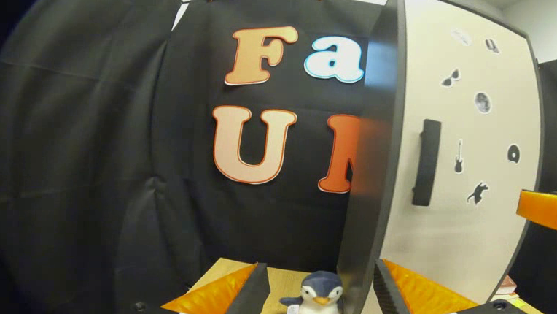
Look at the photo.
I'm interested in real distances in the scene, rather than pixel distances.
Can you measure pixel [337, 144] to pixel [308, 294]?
It's about 22 in.
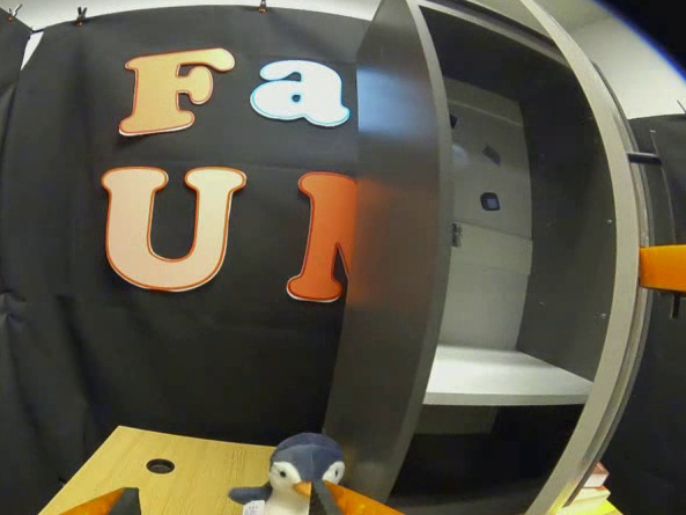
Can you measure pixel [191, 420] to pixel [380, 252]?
It's about 24 in.
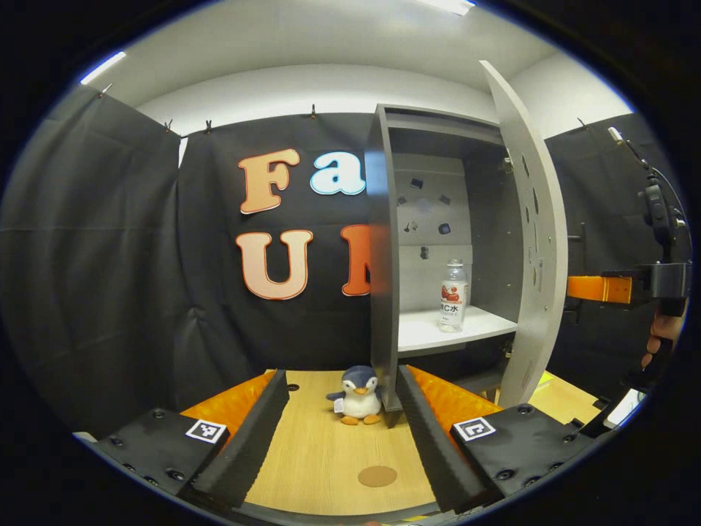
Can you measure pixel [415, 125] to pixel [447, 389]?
It's about 24 in.
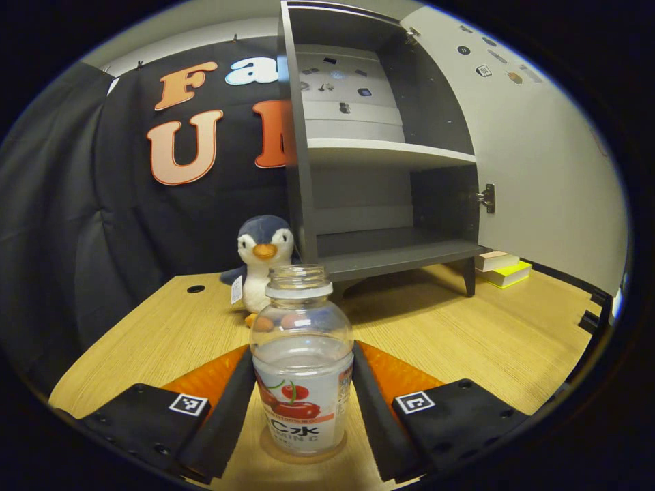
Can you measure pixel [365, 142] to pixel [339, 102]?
It's about 16 in.
